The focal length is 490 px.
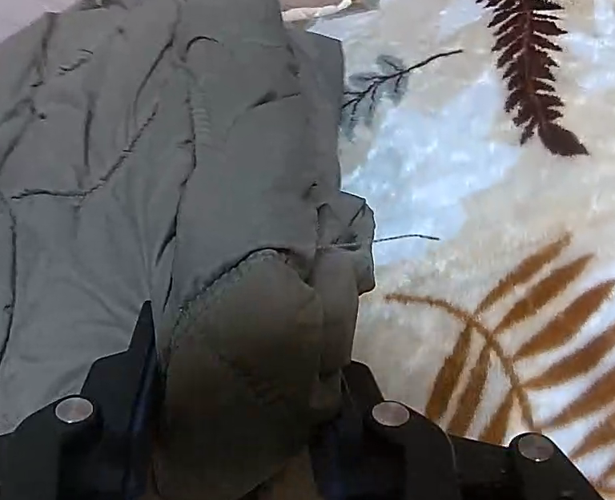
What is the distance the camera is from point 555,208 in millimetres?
204

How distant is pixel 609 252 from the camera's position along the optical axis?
183 mm

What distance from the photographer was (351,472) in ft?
0.238

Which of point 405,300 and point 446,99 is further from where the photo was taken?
point 446,99

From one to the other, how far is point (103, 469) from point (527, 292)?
0.572ft

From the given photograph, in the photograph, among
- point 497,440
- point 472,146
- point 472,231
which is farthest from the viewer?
point 472,146

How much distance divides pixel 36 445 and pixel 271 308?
1.81 inches

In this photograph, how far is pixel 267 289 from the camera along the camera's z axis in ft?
0.287

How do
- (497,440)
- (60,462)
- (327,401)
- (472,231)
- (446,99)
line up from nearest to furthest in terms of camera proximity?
(60,462), (327,401), (497,440), (472,231), (446,99)

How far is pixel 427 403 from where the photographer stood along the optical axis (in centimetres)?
18.2

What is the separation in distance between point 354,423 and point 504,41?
0.919 feet

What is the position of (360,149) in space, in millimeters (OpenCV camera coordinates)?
(30, -55, 269)

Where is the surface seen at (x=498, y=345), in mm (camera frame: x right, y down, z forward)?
(76, 39, 182)

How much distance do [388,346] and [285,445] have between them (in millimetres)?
119

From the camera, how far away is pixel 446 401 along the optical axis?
0.179 meters

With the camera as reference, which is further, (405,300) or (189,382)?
(405,300)

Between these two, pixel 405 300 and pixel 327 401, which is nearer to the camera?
pixel 327 401

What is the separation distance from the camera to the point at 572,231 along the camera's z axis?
195 millimetres

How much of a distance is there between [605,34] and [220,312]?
0.299 metres

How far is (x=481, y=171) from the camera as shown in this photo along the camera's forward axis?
0.757 ft

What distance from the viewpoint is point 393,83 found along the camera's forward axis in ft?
0.959

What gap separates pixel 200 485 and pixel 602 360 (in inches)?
5.97

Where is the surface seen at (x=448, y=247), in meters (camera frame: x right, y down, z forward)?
(0.064, 0.000, 0.215)
